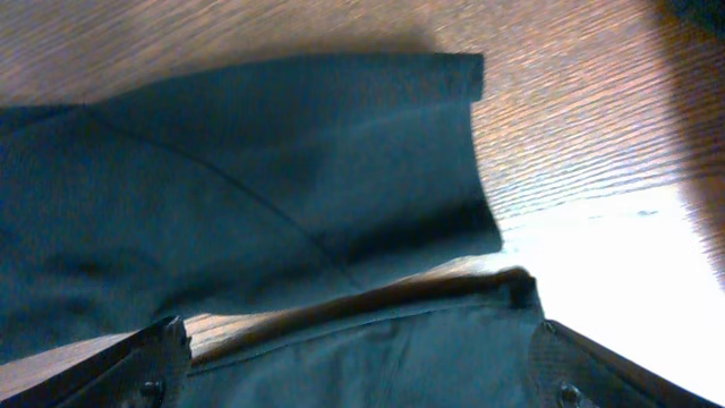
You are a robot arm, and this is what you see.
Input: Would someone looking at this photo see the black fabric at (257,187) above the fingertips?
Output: Yes.
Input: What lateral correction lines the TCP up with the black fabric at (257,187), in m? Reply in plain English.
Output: With respect to the gripper tips, the lateral displacement of the black fabric at (257,187) is 0.057 m left.
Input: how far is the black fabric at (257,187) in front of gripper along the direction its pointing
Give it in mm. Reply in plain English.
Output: The approach depth from the fingertips to the black fabric at (257,187) is about 115 mm.
